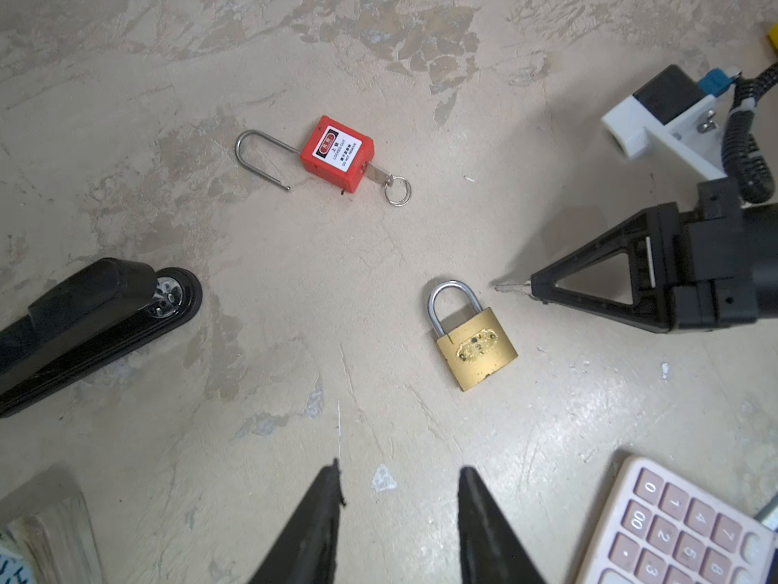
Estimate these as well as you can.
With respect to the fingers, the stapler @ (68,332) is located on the left.
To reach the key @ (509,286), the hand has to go right.
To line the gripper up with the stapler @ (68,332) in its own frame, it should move 7.6 inches to the left and 0.9 inches down.
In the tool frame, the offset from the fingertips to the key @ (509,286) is 3.5 inches to the right, 1.1 inches down and 7.1 inches forward.
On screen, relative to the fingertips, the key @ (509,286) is higher.
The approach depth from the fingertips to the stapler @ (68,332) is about 4.5 inches.
